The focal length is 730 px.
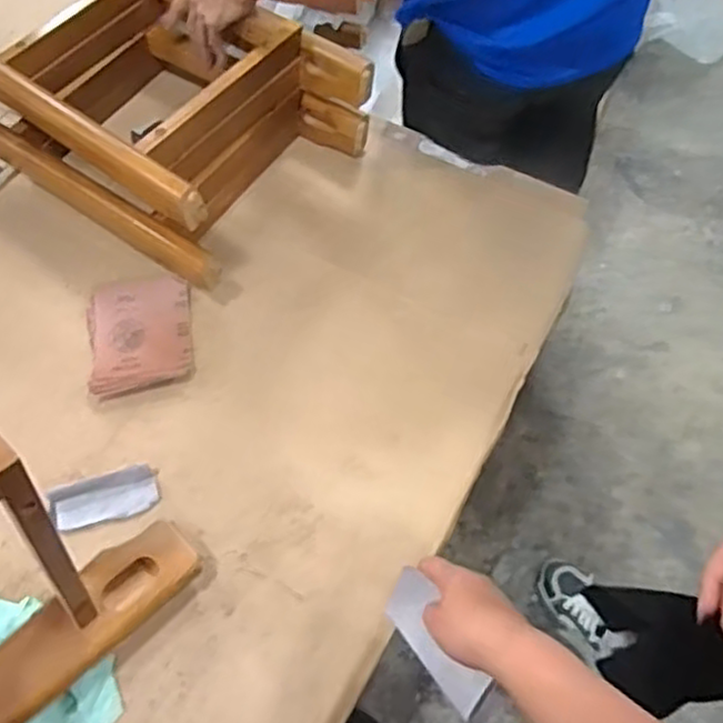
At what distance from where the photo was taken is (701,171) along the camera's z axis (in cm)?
187.4

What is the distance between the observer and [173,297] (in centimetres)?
90.5

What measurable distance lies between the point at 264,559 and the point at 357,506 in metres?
0.111

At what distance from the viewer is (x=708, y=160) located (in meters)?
1.903

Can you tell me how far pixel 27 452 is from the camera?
2.693 feet

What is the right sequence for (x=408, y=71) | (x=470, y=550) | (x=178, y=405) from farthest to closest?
(x=470, y=550), (x=408, y=71), (x=178, y=405)

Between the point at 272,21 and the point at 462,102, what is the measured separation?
26.7 centimetres

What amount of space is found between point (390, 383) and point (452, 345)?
91 mm

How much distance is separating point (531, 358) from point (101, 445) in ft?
1.683

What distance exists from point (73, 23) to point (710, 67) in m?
1.758

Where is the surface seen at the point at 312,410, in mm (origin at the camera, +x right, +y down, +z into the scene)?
(-59, 55, 856)

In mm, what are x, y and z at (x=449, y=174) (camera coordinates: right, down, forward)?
(123, -265, 1030)

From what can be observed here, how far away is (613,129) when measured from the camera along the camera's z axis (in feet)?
6.222

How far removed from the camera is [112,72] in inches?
39.65

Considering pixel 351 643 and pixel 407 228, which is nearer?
pixel 351 643

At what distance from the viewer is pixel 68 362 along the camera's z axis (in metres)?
0.872

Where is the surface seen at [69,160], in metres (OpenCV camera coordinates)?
(-0.433, -0.297, 1.021)

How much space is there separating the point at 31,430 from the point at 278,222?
407 mm

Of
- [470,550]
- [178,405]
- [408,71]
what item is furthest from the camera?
[470,550]

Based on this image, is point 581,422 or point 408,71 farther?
point 581,422

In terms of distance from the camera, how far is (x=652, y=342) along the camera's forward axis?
5.532 ft

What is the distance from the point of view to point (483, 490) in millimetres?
1476

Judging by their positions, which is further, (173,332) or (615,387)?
(615,387)
